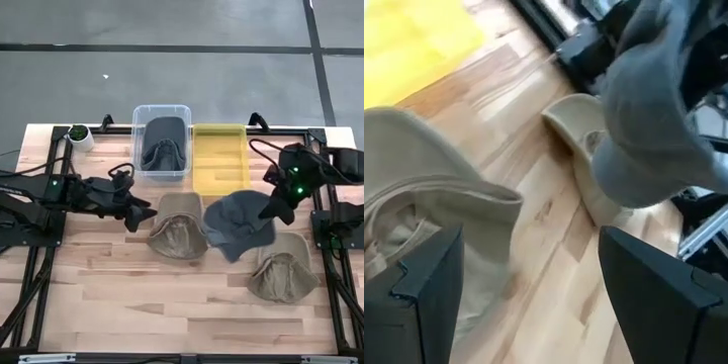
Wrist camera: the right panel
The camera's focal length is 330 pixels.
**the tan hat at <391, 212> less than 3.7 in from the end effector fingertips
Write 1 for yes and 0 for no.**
0

